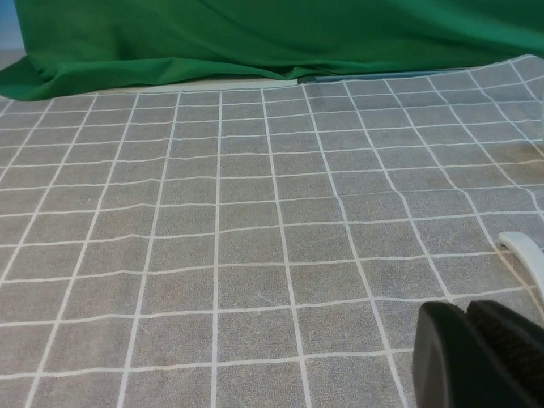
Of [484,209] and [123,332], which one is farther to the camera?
[484,209]

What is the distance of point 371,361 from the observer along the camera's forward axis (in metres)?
0.280

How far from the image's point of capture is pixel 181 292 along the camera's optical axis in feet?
1.073

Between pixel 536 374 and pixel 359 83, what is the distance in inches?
21.49

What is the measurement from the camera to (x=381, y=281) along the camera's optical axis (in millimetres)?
332

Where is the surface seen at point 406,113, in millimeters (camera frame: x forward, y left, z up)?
(534, -138, 93)

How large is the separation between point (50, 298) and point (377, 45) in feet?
1.528

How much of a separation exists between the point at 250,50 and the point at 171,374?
0.431 m

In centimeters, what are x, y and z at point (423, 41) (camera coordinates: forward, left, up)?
(61.5, -17.8, 19.3)

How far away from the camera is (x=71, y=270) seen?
0.347m

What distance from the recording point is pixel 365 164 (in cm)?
45.3

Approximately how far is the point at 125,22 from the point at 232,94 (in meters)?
0.146

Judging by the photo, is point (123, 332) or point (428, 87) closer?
point (123, 332)

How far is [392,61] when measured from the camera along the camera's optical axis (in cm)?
62.0

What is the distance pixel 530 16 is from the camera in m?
0.610

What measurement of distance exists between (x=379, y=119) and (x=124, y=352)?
1.153ft

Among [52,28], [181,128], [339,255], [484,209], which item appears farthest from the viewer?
[52,28]

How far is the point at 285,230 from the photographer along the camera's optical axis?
37.8 cm

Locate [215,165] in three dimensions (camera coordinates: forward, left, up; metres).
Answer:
(0.459, 0.051, 0.035)

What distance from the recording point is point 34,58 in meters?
0.600

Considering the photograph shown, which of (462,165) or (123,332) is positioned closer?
(123,332)

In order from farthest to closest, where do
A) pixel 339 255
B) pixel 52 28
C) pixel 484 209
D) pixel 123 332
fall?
pixel 52 28 → pixel 484 209 → pixel 339 255 → pixel 123 332

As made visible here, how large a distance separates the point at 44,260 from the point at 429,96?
0.423 m
